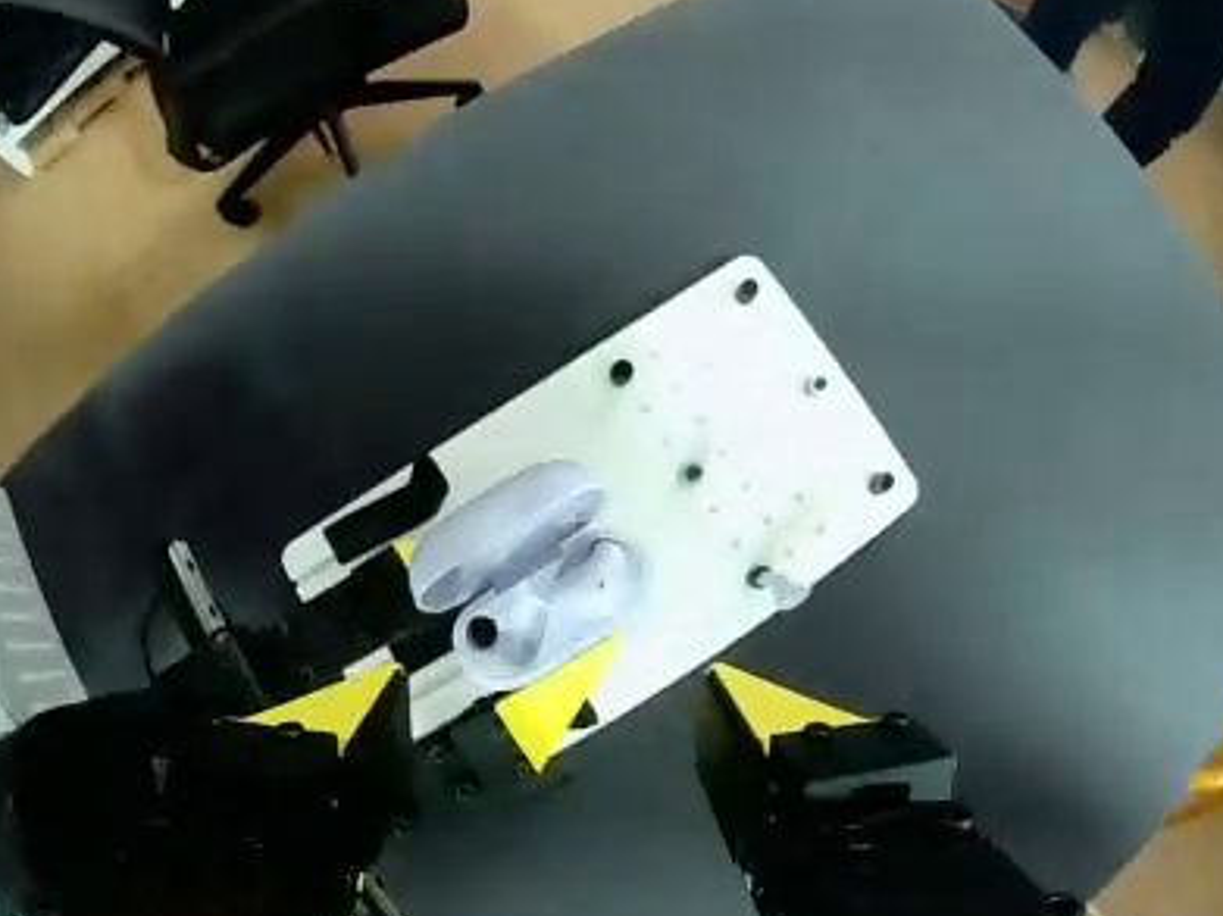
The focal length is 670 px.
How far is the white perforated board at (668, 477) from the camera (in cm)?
33.3
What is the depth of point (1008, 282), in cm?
34.2
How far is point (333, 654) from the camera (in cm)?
15.5
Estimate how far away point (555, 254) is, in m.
0.352
